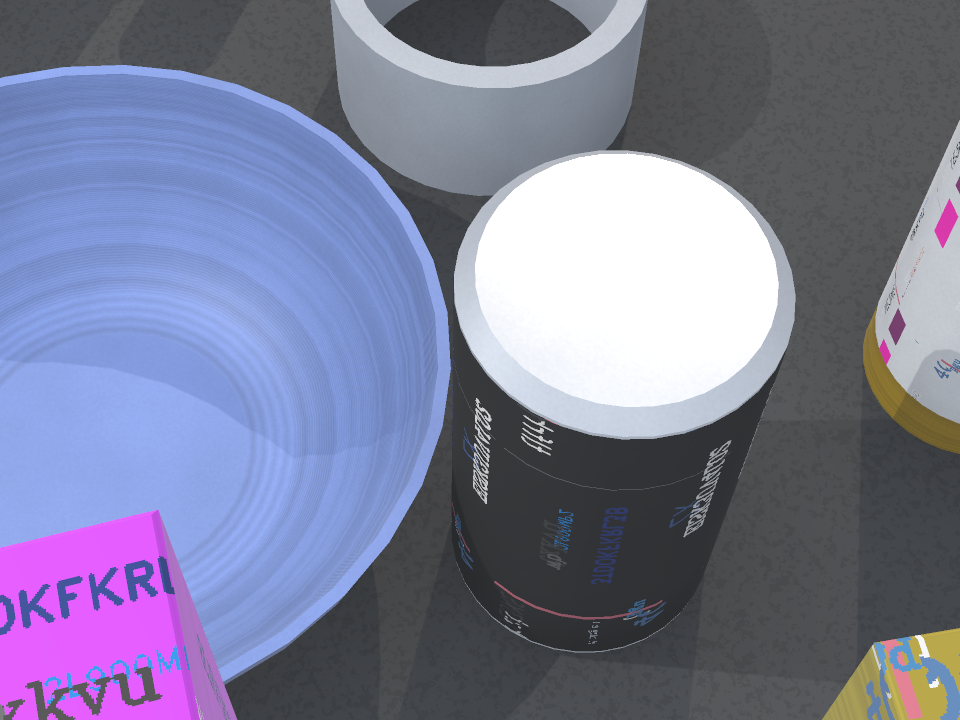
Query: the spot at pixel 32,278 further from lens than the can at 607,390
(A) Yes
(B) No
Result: A
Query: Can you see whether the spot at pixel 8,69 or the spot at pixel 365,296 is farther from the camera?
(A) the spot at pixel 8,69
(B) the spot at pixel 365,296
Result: A
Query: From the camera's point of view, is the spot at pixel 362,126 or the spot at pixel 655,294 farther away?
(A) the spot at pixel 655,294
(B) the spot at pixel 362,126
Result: B
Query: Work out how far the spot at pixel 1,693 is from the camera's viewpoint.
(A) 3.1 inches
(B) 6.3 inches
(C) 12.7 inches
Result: B
